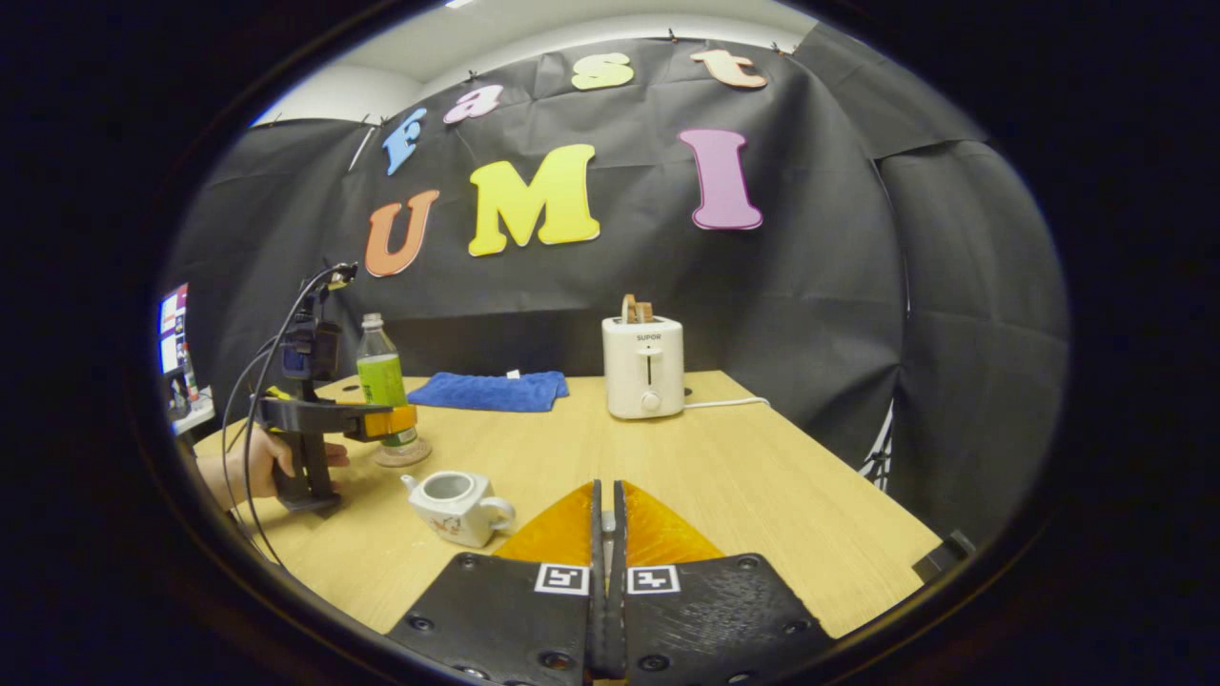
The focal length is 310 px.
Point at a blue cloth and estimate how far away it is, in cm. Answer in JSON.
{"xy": [501, 393], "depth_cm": 62.9}
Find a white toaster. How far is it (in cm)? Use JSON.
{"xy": [641, 346], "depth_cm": 47.4}
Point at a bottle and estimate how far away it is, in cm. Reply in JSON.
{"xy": [404, 449], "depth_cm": 35.3}
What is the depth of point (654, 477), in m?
0.324
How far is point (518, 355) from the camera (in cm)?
81.5
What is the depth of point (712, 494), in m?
0.276
